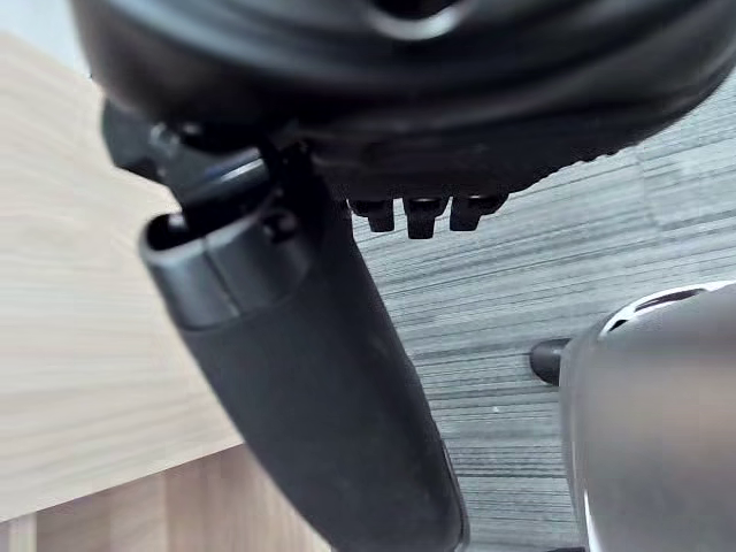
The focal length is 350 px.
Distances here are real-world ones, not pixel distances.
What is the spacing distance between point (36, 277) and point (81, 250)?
1.85 inches

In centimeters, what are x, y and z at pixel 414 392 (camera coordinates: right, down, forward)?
(0.8, 2.4, 7.5)

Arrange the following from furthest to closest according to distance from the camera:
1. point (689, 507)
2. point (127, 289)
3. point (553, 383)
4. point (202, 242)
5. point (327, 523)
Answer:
point (553, 383) → point (127, 289) → point (689, 507) → point (327, 523) → point (202, 242)

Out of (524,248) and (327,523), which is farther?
(524,248)

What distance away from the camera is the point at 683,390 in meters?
0.13

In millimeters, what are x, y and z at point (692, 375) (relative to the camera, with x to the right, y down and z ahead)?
(121, 36, 132)

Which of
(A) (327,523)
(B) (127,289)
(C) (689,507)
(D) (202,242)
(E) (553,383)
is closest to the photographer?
(D) (202,242)

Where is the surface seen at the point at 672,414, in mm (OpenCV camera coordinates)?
(114, 52, 133)

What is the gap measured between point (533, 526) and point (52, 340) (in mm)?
649

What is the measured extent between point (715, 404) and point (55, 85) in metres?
0.55

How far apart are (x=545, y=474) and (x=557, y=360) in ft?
0.58

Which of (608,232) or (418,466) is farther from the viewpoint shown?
(608,232)

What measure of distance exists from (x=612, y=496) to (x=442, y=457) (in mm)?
116

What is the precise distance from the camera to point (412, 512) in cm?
7.5

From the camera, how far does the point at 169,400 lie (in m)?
0.40

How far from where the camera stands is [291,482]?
0.216ft

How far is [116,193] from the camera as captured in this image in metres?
0.38

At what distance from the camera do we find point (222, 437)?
451 millimetres

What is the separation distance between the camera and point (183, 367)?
16.51 inches

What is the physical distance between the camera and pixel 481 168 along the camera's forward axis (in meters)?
0.06

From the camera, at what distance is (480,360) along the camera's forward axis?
0.58 meters

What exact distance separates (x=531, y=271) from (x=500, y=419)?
24.2 centimetres

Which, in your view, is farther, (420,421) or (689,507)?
(689,507)
